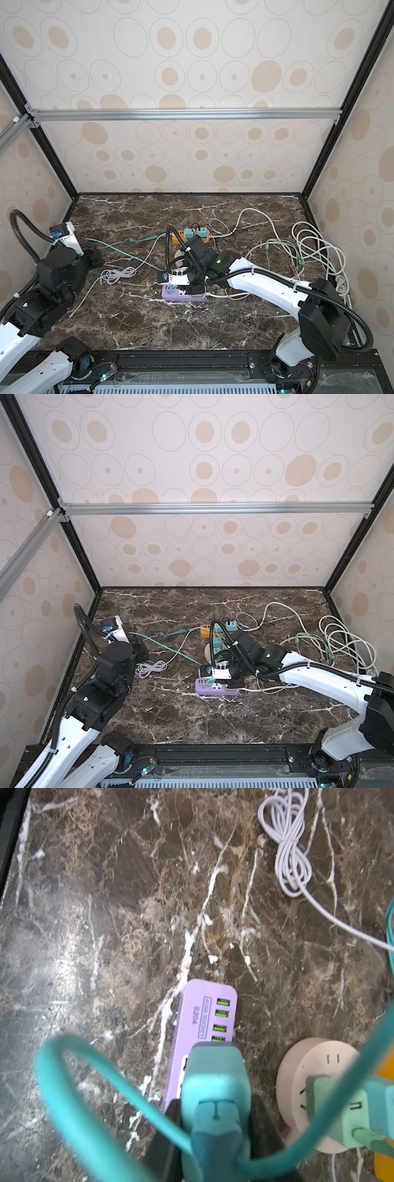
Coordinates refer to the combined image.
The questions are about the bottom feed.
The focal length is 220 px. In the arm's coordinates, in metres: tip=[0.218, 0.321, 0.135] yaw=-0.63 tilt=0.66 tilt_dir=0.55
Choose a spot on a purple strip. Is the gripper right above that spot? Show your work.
Purple strip: at (201, 1020)
Spot straight below the gripper: (182, 1063)
Error right in the picture ≈ 0.016 m
Error up in the picture ≈ 0.033 m
Picture right, in the arm's axes = (cos(yaw), sin(yaw)) = (cos(-0.63), sin(-0.63)) = (0.808, -0.589)
Picture up, in the arm's axes = (-sin(yaw), cos(yaw)) = (0.589, 0.808)
Move = error right × picture right + error up × picture up = 0.016 × (0.808, -0.589) + 0.033 × (0.589, 0.808) = (0.032, 0.017) m
New position = tip + move = (0.218, 0.321) + (0.032, 0.017) = (0.250, 0.338) m
Distance to move = √(0.032² + 0.017²) = 0.036 m
Lined up (within 0.02 m)? 0.036 ≥ 0.02, so no
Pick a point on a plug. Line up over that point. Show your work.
Plug: at (216, 1078)
Spot straight below the gripper: (182, 1063)
Error right in the picture ≈ -0.003 m
Error up in the picture ≈ 0.015 m, ignoring height (the point only appears below the landing spot because of the viewpoint)
Picture right, in the arm's axes = (cos(yaw), sin(yaw)) = (cos(-0.63), sin(-0.63)) = (0.808, -0.589)
Picture up, in the arm's axes = (-sin(yaw), cos(yaw)) = (0.589, 0.808)
Move = error right × picture right + error up × picture up = -0.003 × (0.808, -0.589) + 0.015 × (0.589, 0.808) = (0.006, 0.014) m
New position = tip + move = (0.218, 0.321) + (0.006, 0.014) = (0.224, 0.335) m
Distance to move = √(0.006² + 0.014²) = 0.015 m
Lined up before the move (within 0.02 m)? 0.015 < 0.02, so yes
